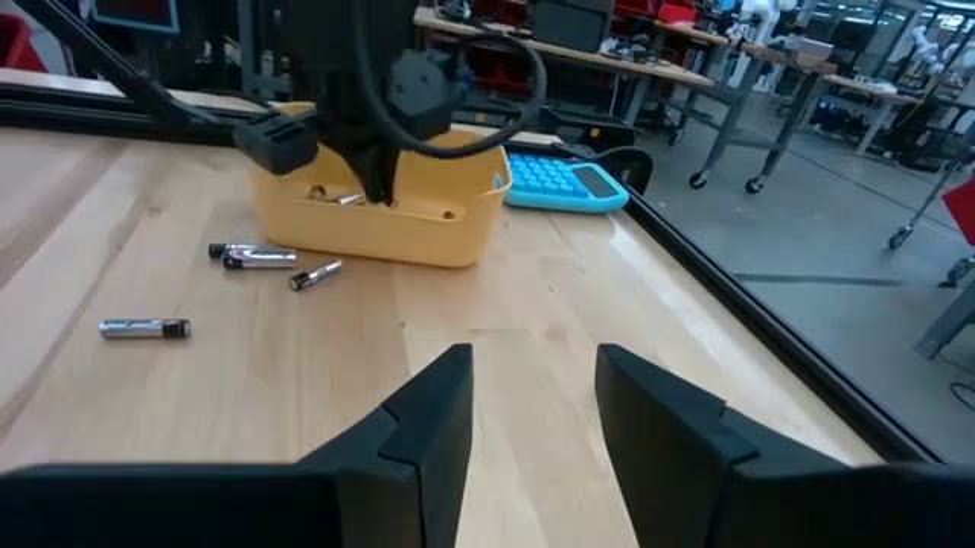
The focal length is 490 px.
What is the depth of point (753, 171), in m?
4.308
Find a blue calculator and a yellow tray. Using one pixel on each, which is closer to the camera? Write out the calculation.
Blue calculator: at (559, 184), depth ≈ 56.4 cm
Yellow tray: at (431, 230), depth ≈ 39.0 cm
Comparison: 39.0 < 56.4
Closer: yellow tray
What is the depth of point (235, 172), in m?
0.489
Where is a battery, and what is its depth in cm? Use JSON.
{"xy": [113, 328], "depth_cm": 28.1}
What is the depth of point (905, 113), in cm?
482.4
